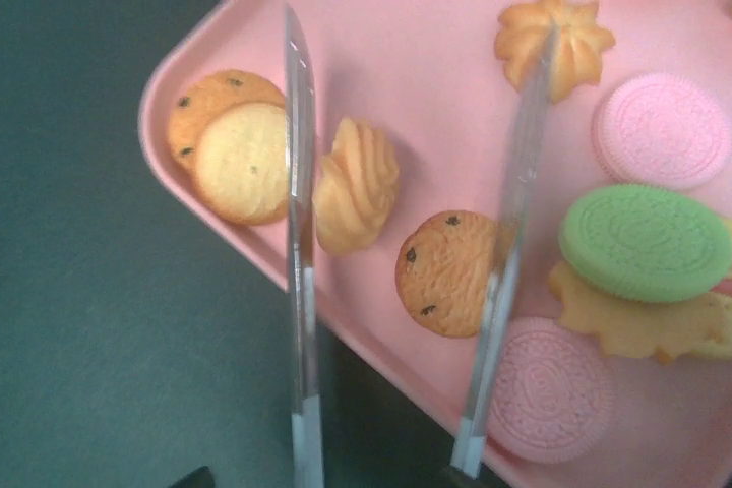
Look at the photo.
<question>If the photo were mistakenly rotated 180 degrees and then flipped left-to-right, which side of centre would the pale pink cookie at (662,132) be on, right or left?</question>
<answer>right</answer>
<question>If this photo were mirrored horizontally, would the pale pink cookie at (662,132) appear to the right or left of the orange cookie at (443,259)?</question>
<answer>left</answer>
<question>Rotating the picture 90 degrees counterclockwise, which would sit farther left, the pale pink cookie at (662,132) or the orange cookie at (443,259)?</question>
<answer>the pale pink cookie</answer>
